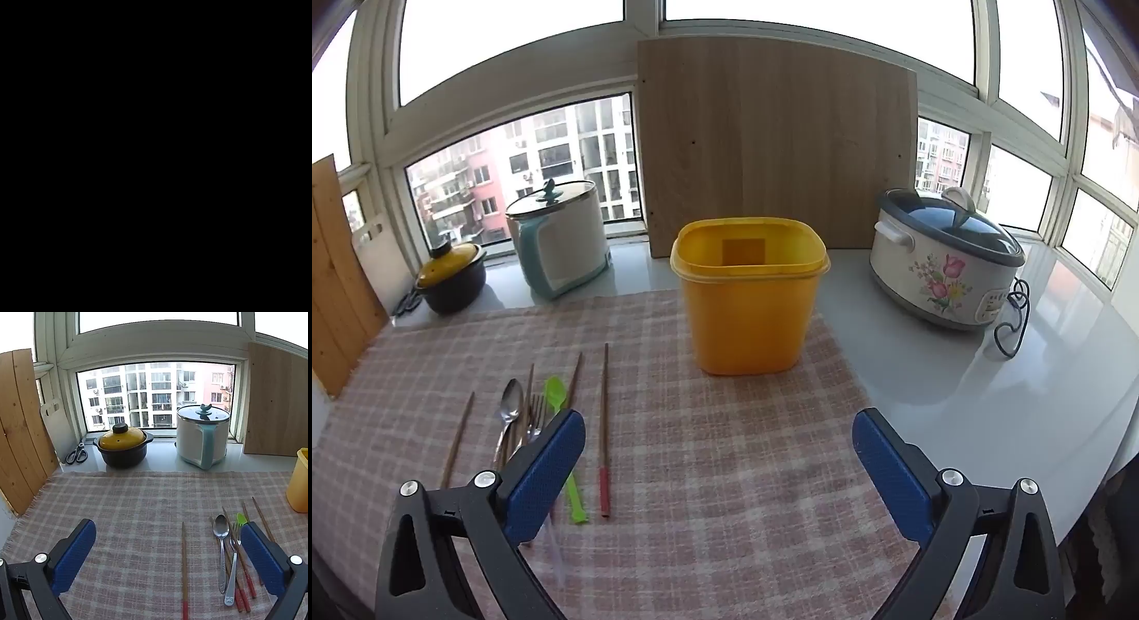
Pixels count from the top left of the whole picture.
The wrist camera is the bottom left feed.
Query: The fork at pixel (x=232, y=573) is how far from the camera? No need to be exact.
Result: 10 inches
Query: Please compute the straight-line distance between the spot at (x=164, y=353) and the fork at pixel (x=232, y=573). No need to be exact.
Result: 25 inches
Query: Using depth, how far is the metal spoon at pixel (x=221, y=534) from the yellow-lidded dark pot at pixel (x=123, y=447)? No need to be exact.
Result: 14 inches
